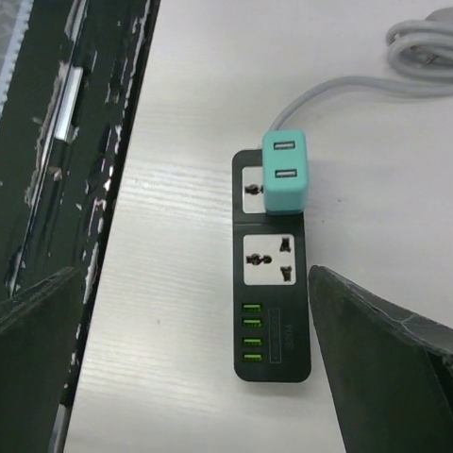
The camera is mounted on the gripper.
- Horizontally, is the adapter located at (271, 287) to the left or right of the gripper in the frame?
= right
- Moving forward 50 mm, would the gripper's fingertips go farther than the teal plug?
= No
- Would a rightward motion of the gripper carry it toward the teal plug?
= Yes
